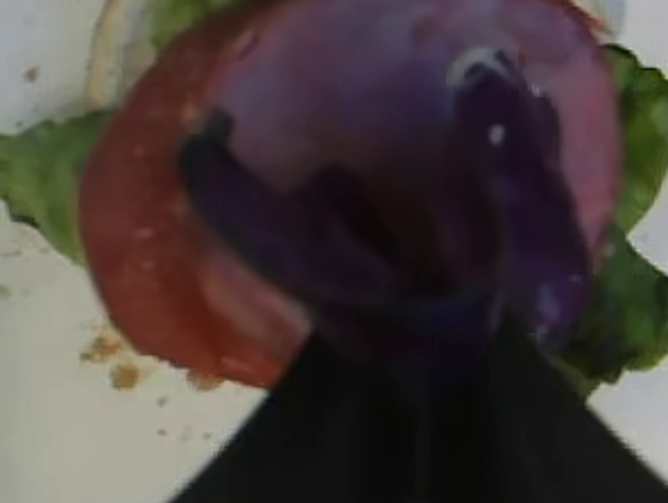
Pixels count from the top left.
Prompt: What distance separates the red tomato slice located at (150, 218) from the camera?
(1) 24.7 centimeters
(2) 10.6 centimeters
(3) 16.2 centimeters
(4) 6.9 centimeters
Response: 3

Prompt: From where this photo was taken, how far away is the surface at (270, 399)?
(1) 5.0 centimeters
(2) 9.5 centimeters
Response: 2

Prompt: Is the surface at (397, 404) nearer the camera than the surface at (1, 132) is?
(1) No
(2) Yes
Response: 2

Prompt: Give me the range from the camera to the surface at (322, 10).
(1) 2.8 centimeters
(2) 1.3 centimeters
(3) 6.2 centimeters
(4) 13.5 centimeters
Response: 4

Prompt: Depth to the surface at (132, 442), please.
(1) 41.3 centimeters
(2) 21.6 centimeters
Response: 2

Prompt: Along the viewing direction, how far away is the surface at (356, 461)?
(1) 8.7 centimeters
(2) 4.2 centimeters
Response: 1

Prompt: How far away from the viewer does the surface at (628, 23) sit?
(1) 37.9 centimeters
(2) 9.8 centimeters
(3) 74.4 centimeters
(4) 19.3 centimeters
Response: 4

